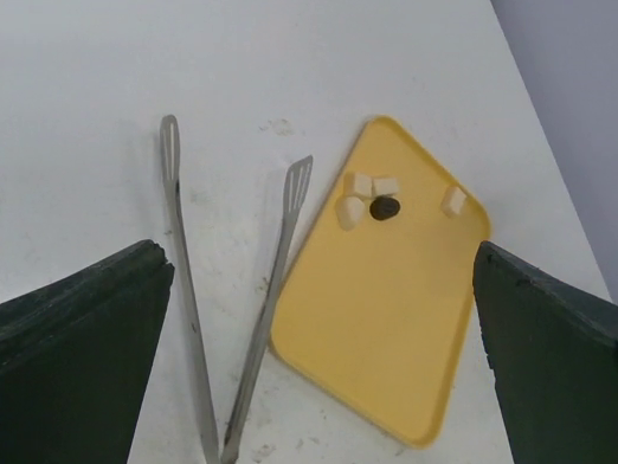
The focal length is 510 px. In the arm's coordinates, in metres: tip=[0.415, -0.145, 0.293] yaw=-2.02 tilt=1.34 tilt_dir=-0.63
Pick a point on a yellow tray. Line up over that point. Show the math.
Yellow tray: pixel (375, 296)
Where the gripper would land: (91, 337)
Gap right in the image ≈ 0.262 m
Gap up in the image ≈ 0.061 m
Image right, in the arm's axes = (cos(yaw), sin(yaw)) = (cos(-2.02), sin(-2.02)) = (-0.434, -0.901)
Image up, in the arm's axes = (-sin(yaw), cos(yaw)) = (0.901, -0.434)
Move = gap right * image right + gap up * image up = 0.262 * (-0.434, -0.901) + 0.061 * (0.901, -0.434) = (-0.059, -0.263) m
Target = tip + move = (0.415, -0.145) + (-0.059, -0.263) = (0.356, -0.408) m
Length of the move = sqrt((-0.059)^2 + (-0.263)^2) = 0.270 m
Lined up already (within 0.02 m)? 0.270 >= 0.02, so no
